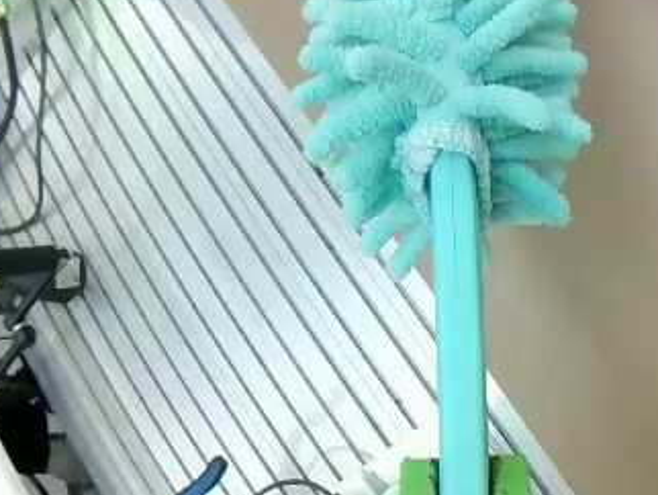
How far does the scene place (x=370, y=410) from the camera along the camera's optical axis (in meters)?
0.590

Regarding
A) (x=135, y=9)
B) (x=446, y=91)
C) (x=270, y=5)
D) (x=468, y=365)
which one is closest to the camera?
(x=468, y=365)

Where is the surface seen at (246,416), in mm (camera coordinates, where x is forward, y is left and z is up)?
(656, 76, -150)

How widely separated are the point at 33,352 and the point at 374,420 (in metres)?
0.438

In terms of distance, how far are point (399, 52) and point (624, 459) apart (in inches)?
11.73

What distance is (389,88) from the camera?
0.162m

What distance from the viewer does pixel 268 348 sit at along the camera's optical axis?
25.18 inches

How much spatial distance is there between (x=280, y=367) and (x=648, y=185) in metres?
0.371

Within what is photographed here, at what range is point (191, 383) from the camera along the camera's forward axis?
2.256 ft

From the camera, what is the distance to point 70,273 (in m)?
0.749

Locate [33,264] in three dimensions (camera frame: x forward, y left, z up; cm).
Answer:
(60.0, 25.1, -1.2)

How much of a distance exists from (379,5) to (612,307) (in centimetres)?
26.3

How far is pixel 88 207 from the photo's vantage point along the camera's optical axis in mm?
740

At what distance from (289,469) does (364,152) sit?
1.707 ft

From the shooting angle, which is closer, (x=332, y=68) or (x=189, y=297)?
(x=332, y=68)

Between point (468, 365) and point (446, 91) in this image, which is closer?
point (468, 365)

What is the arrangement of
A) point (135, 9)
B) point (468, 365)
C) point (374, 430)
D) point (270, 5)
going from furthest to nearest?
point (135, 9) → point (374, 430) → point (270, 5) → point (468, 365)

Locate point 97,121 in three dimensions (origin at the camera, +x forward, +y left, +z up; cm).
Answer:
(72.7, 23.6, 12.8)

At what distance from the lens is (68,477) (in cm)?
75.2

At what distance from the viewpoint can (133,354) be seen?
0.722 m

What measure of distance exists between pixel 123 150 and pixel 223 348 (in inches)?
8.61

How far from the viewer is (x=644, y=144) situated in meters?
0.356

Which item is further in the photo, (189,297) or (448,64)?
(189,297)
